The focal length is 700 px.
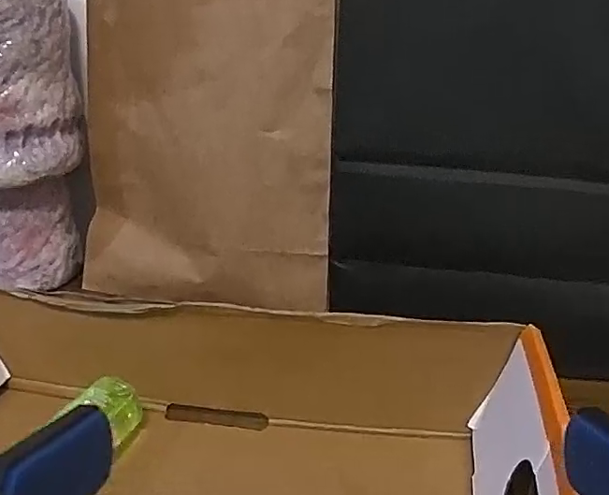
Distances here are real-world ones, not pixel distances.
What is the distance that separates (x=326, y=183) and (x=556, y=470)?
279 millimetres

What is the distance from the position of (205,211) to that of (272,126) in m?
0.079

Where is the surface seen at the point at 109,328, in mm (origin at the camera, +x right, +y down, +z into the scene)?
(-109, 45, 379)

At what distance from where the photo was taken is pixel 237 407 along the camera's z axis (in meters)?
0.381

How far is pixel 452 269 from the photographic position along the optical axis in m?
0.424

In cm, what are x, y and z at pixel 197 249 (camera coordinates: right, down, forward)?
(-7.8, 0.1, 50.7)

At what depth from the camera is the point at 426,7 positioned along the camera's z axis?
384 millimetres

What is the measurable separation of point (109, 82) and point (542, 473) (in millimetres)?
425

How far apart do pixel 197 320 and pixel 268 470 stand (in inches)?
3.42

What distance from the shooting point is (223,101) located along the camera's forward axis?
476 millimetres

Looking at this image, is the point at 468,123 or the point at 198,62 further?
the point at 198,62

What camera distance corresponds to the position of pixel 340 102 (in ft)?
1.353

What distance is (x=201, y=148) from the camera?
488mm

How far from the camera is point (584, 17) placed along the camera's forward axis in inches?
14.12

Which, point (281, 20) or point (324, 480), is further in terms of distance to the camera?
point (281, 20)

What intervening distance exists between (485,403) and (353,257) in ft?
0.433

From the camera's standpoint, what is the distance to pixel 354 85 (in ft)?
1.337

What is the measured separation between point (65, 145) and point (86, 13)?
0.108 metres

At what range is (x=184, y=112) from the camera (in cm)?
48.8

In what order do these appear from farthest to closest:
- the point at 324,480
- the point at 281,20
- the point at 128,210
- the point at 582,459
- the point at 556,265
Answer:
the point at 128,210
the point at 281,20
the point at 556,265
the point at 324,480
the point at 582,459

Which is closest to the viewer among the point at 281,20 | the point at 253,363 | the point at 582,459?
the point at 582,459

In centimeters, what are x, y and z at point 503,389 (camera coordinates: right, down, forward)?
(9.9, 7.1, 33.1)

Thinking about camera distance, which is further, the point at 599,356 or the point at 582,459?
the point at 599,356
